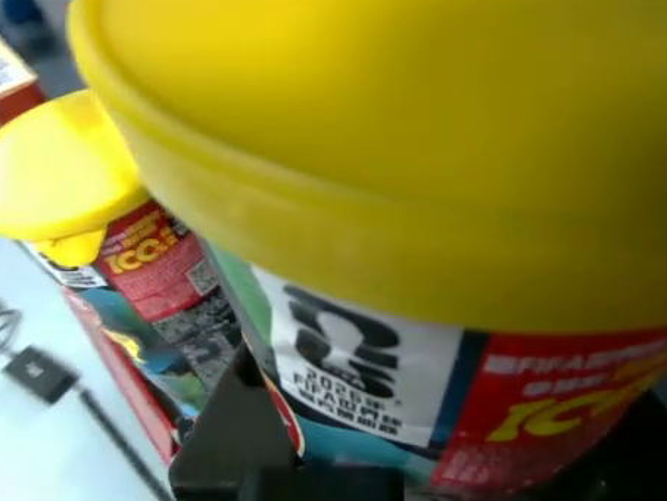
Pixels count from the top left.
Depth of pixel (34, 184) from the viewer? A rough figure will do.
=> 15 cm.
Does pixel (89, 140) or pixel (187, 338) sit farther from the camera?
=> Pixel (187, 338).
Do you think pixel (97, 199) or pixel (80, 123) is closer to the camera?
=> Pixel (97, 199).
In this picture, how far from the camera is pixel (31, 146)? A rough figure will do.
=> 16 cm.
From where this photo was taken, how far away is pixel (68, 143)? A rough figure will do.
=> 16 cm.
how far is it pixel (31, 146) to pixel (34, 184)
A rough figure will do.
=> 2 cm.
